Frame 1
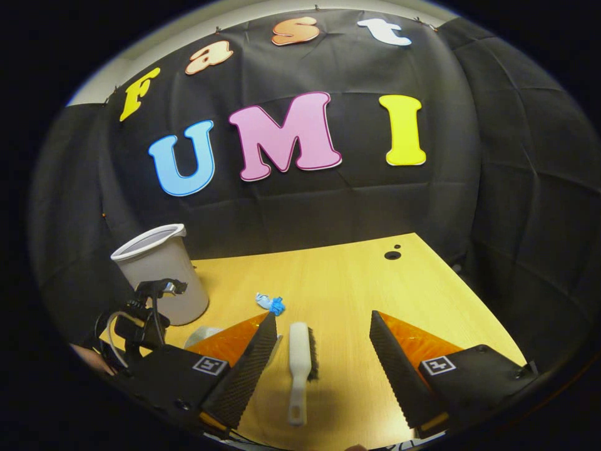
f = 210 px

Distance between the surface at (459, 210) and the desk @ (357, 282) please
About 55.6 centimetres

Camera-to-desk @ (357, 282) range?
About 49.3 centimetres

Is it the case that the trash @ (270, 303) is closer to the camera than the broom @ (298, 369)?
No

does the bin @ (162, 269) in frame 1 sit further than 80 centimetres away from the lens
No

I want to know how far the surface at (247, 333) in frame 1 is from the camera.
About 10.9 centimetres

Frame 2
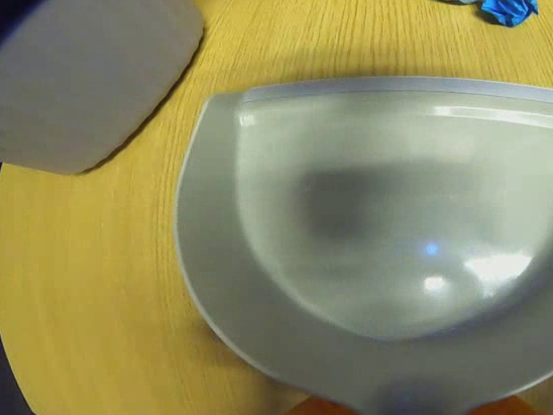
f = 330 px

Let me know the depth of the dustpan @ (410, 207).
About 13.8 centimetres

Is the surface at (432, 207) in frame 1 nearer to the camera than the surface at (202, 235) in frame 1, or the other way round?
The surface at (432, 207) in frame 1

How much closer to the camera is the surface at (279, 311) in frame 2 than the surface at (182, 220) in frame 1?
59.8 centimetres

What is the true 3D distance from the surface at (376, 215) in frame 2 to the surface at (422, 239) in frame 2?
About 2.5 centimetres

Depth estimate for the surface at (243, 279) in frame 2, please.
About 14.6 centimetres

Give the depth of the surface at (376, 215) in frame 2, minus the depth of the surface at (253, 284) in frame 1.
-42.8 centimetres

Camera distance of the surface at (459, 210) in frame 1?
About 61.5 centimetres

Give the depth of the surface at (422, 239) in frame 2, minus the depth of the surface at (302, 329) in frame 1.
-18.0 centimetres

